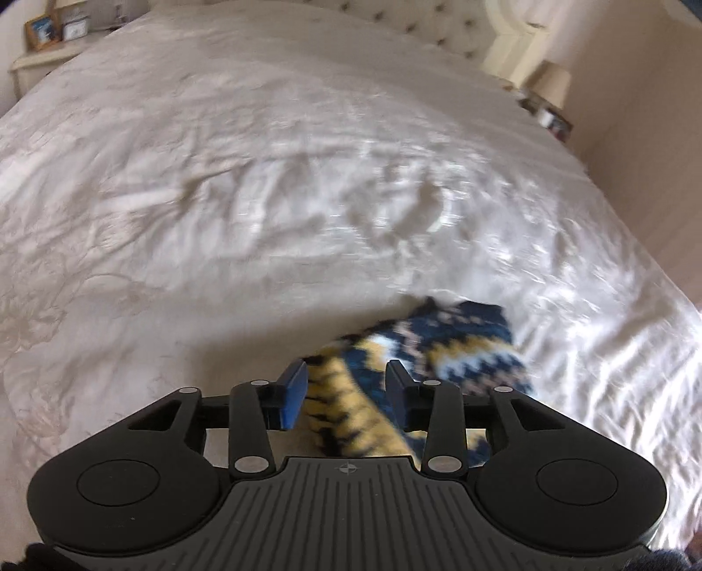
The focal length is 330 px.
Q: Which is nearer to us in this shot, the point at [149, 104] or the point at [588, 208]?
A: The point at [149, 104].
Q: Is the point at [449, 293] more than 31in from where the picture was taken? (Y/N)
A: N.
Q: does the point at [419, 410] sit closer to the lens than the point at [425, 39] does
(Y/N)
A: Y.
